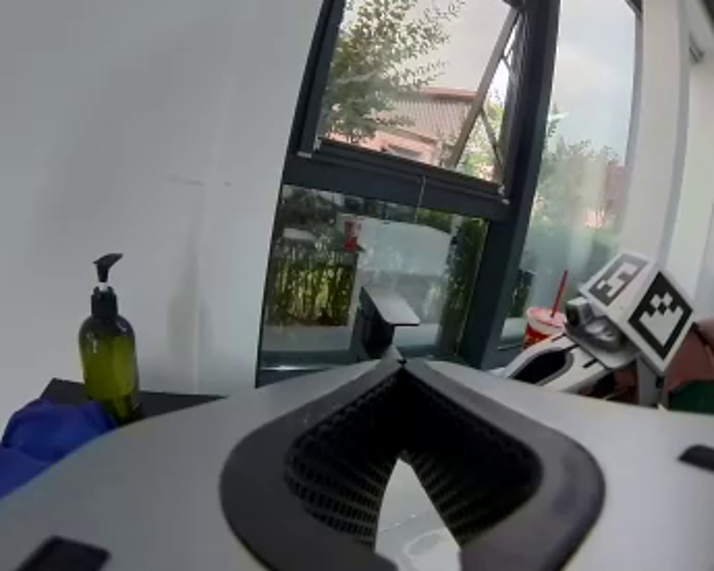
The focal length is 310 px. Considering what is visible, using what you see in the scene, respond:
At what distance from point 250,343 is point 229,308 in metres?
0.070

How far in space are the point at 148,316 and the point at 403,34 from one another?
0.919 m

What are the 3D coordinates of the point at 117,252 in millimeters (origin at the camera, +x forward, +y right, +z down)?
(397, -340, -31)

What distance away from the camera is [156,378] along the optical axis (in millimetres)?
473

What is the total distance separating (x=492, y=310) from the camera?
1029 millimetres

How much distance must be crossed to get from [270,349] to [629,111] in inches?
85.33

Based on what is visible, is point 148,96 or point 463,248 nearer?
point 148,96

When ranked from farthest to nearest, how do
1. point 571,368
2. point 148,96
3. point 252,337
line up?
1. point 252,337
2. point 148,96
3. point 571,368

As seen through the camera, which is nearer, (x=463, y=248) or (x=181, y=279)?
(x=181, y=279)

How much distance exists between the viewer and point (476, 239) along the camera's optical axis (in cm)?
105.5

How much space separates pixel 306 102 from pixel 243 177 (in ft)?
1.108

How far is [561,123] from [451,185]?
0.741m

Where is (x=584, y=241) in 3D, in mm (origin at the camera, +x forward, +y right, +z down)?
(1350, 1160, -177)

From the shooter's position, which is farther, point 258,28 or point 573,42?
point 573,42

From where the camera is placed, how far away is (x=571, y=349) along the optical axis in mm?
248

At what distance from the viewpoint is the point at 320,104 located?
0.647 meters

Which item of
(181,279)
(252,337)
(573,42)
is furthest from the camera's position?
(573,42)

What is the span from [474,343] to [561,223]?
0.712 m

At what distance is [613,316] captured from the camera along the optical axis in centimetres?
19.4

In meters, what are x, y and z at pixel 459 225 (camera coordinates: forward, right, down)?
(1.013, 0.349, -0.199)

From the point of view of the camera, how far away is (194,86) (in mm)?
352

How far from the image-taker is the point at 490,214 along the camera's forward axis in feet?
3.009

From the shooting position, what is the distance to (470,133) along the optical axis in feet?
2.878
